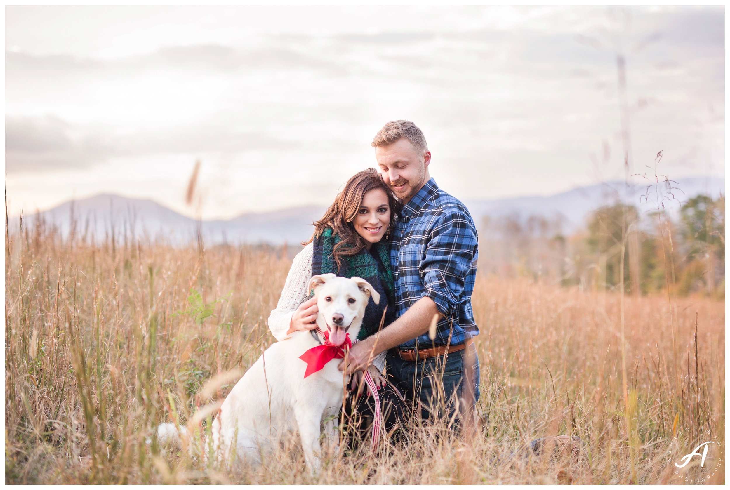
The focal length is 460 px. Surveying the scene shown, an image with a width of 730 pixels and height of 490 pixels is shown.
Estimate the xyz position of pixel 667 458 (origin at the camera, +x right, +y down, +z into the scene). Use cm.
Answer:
(212, 150, 319)

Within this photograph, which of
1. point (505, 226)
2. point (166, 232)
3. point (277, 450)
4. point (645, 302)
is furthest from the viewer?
point (505, 226)

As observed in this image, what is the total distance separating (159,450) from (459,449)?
1.73m

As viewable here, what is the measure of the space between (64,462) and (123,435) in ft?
1.60

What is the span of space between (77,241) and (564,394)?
543 cm

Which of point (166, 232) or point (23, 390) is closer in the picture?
point (23, 390)

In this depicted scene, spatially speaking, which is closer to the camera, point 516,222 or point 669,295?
point 669,295

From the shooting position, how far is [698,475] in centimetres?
310

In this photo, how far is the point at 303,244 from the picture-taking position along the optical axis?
11.3 feet

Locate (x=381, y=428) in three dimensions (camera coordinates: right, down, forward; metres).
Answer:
(0.11, 1.19, 2.96)

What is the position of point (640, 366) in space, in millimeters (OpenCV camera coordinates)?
(3033, 1336, 5012)

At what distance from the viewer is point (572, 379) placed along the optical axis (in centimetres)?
482

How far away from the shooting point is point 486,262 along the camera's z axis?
33.3 feet

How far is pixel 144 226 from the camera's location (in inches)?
231

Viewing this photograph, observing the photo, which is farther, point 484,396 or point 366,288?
point 484,396

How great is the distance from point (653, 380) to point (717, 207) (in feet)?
6.21

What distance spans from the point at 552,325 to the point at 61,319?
5.23m

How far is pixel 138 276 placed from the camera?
17.4 feet

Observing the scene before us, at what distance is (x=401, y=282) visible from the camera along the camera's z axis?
3.24m

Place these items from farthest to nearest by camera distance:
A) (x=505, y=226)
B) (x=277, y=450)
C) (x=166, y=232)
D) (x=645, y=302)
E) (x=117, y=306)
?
(x=505, y=226) > (x=645, y=302) > (x=166, y=232) > (x=117, y=306) > (x=277, y=450)

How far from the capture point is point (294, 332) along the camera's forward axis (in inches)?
121

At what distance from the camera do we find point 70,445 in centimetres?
285

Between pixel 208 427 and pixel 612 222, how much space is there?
294cm
